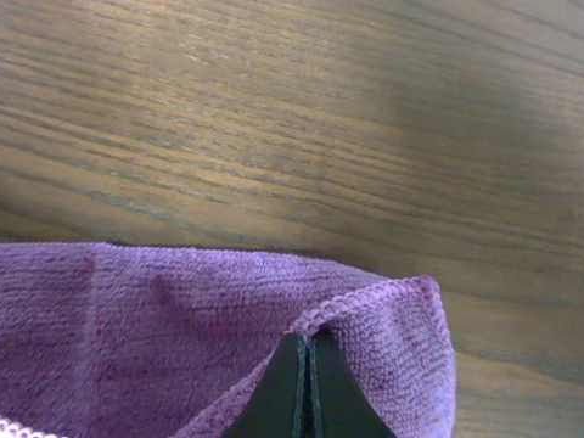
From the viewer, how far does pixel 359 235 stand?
7.81 inches

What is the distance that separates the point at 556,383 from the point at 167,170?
22.3 cm

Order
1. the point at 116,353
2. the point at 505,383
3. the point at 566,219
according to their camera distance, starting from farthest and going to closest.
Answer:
the point at 566,219, the point at 505,383, the point at 116,353

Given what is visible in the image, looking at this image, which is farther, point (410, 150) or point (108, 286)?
point (410, 150)

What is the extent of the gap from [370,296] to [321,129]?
0.12 meters

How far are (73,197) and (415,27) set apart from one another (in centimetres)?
20.4

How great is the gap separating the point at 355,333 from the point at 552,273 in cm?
15.9

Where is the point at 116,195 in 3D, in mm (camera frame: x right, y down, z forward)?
(-83, -11, 187)

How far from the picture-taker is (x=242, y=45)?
20.9cm

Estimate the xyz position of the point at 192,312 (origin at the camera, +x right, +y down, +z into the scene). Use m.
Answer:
(-0.043, 0.041, 0.174)

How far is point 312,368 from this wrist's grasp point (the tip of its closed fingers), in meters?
0.02

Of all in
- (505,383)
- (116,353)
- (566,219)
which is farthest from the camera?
(566,219)

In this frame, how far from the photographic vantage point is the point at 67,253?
176mm

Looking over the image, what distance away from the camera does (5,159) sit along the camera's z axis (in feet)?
0.60

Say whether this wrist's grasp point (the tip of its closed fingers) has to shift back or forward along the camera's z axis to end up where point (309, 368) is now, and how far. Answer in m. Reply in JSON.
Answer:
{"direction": "back", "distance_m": 0.018}

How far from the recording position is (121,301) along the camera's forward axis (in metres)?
0.17

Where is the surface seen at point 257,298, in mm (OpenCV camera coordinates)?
(-15, 35, 176)

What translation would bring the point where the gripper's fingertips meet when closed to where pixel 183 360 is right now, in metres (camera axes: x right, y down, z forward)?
(-0.049, 0.027, 0.076)

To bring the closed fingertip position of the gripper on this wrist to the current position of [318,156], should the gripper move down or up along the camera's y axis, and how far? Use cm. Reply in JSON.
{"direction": "up", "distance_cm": 6.7}

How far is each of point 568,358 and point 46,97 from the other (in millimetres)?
293

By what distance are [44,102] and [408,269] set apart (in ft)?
0.64

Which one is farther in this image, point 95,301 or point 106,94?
point 106,94

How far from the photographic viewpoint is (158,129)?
196 mm

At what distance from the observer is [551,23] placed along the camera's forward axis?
0.24 meters

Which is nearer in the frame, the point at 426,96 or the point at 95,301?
the point at 95,301

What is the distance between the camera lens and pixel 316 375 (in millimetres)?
72

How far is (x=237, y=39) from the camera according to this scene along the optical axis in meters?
0.21
